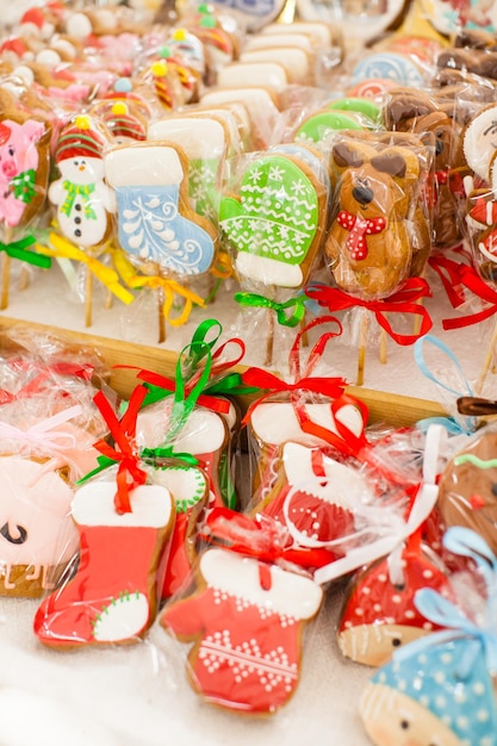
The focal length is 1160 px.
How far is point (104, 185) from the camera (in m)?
0.78
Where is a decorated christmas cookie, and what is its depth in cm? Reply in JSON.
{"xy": [243, 631], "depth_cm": 59.7}
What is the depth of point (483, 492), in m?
0.59
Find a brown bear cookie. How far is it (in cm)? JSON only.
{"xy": [376, 216], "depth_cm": 69.2}
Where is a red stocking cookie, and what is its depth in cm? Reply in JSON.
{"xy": [110, 569], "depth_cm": 63.7}
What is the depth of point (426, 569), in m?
0.59
